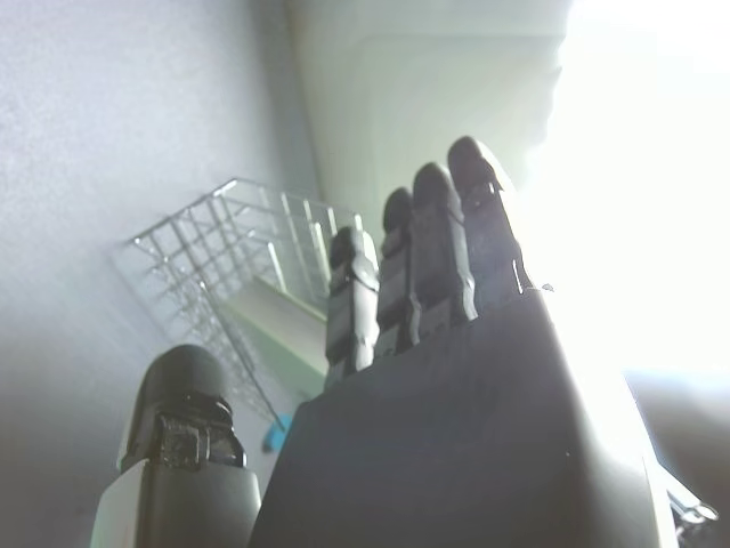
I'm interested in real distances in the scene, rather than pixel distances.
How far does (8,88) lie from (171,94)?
11.5 cm

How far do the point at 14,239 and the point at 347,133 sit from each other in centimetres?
33.8

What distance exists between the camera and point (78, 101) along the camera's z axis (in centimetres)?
27.2

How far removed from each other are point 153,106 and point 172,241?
0.404ft

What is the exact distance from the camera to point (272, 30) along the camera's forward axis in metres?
0.387

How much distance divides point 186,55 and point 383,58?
0.192 meters

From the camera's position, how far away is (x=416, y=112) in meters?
0.425

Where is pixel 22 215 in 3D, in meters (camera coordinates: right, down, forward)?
(-0.268, -0.055, 0.266)

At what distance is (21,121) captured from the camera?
24.7 centimetres

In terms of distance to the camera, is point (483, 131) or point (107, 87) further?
point (483, 131)

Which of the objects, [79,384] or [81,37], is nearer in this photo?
[81,37]

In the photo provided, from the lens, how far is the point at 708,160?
35.9 cm

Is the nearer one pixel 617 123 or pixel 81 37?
pixel 81 37

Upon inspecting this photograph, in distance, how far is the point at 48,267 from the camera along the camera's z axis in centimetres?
29.3

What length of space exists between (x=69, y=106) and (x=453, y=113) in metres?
0.342

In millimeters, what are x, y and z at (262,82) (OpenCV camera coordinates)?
(-136, -222, 399)

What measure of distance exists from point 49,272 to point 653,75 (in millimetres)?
541

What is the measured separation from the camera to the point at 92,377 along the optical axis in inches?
14.08

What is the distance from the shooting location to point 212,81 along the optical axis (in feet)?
1.158

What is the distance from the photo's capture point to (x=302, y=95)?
450mm

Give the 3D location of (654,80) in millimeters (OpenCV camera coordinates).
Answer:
(239, -191, 335)
